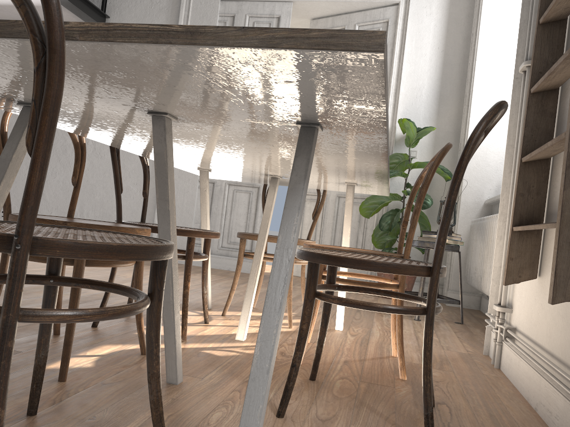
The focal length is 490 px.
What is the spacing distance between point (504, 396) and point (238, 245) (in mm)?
3588

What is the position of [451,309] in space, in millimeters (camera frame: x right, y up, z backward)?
(1346, -746, -3986)

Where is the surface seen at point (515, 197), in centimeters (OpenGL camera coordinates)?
(86, 8, -184)

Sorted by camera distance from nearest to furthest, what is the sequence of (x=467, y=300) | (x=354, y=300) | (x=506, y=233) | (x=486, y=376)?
1. (x=354, y=300)
2. (x=486, y=376)
3. (x=506, y=233)
4. (x=467, y=300)

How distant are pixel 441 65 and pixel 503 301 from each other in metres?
3.17

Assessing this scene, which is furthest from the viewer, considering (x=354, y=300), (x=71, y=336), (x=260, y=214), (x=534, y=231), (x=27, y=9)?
(x=260, y=214)

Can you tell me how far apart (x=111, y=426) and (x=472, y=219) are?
147 inches

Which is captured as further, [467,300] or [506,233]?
[467,300]

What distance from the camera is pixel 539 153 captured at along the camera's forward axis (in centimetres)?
164

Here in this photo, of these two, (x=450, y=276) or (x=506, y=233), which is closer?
(x=506, y=233)

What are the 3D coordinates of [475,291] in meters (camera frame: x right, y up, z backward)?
(1.63, -0.63, -4.21)

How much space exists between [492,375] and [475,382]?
0.20 metres

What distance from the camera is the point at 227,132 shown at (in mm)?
1361

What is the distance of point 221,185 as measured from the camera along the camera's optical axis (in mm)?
5138

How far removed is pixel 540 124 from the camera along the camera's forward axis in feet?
5.95

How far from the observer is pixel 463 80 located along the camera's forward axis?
4659 mm

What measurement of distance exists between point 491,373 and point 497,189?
8.23ft

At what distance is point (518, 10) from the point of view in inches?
167

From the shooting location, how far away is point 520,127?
2.25 m

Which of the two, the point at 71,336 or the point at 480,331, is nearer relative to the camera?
the point at 71,336

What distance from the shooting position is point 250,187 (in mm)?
5091

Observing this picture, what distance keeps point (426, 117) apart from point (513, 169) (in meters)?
2.60

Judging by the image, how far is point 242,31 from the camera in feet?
2.26
